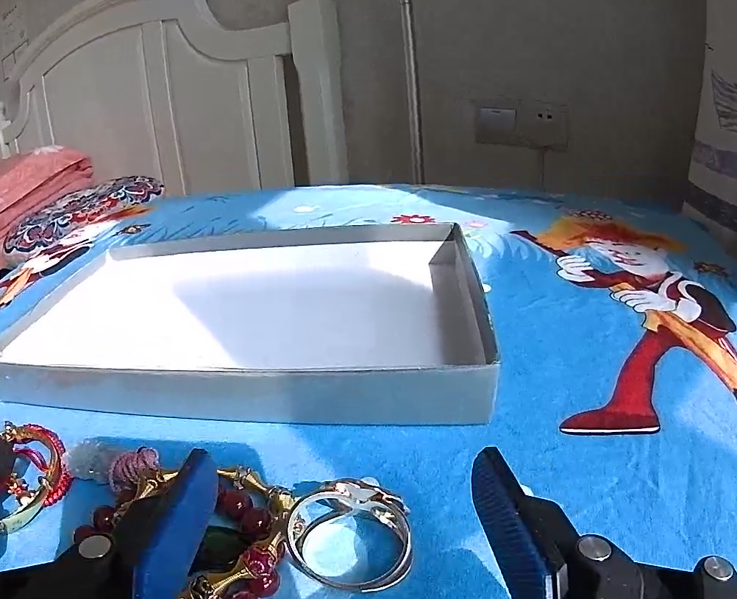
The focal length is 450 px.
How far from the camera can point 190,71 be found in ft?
2.995

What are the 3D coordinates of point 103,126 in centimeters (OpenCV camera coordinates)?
(-75.1, -52.0, 108.4)

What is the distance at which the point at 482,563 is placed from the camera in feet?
0.421

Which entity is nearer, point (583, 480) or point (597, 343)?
point (583, 480)

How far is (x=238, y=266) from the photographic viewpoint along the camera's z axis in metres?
0.336

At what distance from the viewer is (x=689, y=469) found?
0.149 meters

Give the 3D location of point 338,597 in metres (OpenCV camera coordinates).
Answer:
(-0.008, 0.093, 0.120)

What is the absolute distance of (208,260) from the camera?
33.9cm

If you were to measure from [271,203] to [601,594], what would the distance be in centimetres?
51.8

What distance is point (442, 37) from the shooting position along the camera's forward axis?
29.20 inches

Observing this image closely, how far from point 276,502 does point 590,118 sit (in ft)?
2.669

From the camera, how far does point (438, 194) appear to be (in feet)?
1.691

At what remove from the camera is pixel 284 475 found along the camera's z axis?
0.168 meters

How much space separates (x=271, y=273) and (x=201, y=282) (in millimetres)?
54

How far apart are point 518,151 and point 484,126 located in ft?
0.261

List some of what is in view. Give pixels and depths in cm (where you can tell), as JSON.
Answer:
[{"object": "shallow white box", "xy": [238, 388], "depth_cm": 18.4}, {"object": "silver double ring", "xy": [352, 539]}, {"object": "gold bamboo bangle", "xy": [231, 565]}]

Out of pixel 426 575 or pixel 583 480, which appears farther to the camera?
pixel 583 480

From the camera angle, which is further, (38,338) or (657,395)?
(38,338)
